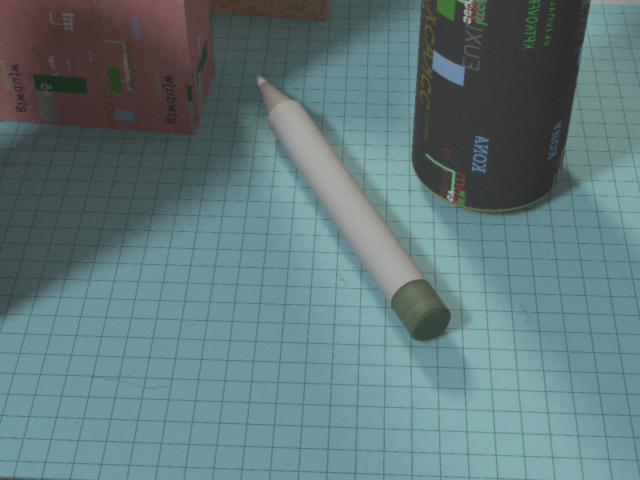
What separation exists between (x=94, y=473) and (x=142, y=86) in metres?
0.153

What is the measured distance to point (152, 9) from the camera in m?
0.433

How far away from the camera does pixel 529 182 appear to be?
1.408 feet

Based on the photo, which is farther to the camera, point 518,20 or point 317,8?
point 317,8

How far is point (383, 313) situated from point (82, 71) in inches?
5.61

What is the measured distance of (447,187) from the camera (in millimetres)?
434

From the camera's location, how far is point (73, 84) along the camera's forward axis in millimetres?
460

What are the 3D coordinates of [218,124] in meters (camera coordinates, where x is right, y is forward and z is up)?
(-0.038, 0.475, 0.043)

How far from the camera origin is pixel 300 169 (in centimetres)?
44.6

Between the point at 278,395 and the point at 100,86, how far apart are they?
0.470ft

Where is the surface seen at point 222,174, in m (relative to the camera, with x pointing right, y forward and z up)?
(-0.035, 0.455, 0.023)

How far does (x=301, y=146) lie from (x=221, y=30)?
0.313ft

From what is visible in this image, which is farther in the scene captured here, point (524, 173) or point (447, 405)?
point (524, 173)

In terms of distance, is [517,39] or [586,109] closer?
[517,39]

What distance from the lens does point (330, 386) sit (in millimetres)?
386

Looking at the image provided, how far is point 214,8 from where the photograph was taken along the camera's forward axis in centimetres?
52.6

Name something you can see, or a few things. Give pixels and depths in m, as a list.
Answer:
- marker (356, 217): 0.419 m

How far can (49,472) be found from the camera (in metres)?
0.363
